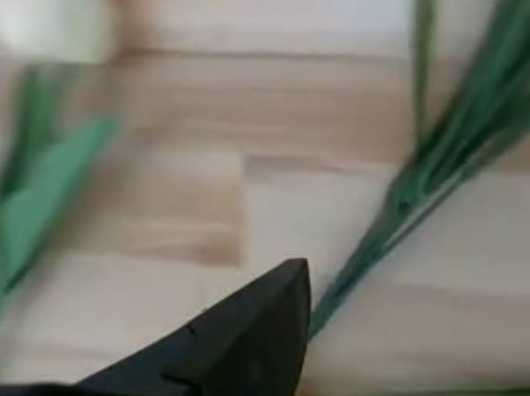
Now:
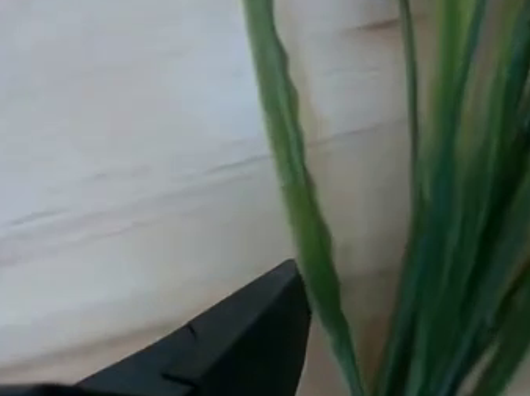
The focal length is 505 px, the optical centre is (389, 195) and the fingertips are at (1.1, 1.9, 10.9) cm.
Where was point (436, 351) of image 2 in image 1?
[474, 110]
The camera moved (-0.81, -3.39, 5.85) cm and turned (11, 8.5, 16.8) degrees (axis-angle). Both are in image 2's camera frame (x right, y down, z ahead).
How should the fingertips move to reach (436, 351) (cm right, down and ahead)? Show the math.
Match in image 1: (474, 110)
Lens distortion: small
Corrected for the turn = (474, 110) rotated by (-11, -8.5, -16.8) degrees = (385, 197)
Disparity in y = 197 - 351 = -154 px
Pixels from centre = 197 - 195 = 2 px
Depth = (focal length × move down - pixels from centre × move ahead) / disparity = (505 × (-3.39) - 2 × 5.85) / (-154) = (-1711.95 - 11.7) / (-154) = -1723.65 / (-154) = 11.2 cm
Right of the camera = (x - centre x) × depth / focal length = (436 - 389) × 11.2 / 505 = 1.0 cm
Down from the camera = (y - centre y) × depth / focal length = (351 - 195) × 11.2 / 505 = 3.5 cm
Offset = (right, down, depth) - fingertips = (1.0, 3.5, 11.2) - (1.1, 1.9, 10.9) = (-0.1, 1.6, 0.3) cm
Between the fingers? maybe
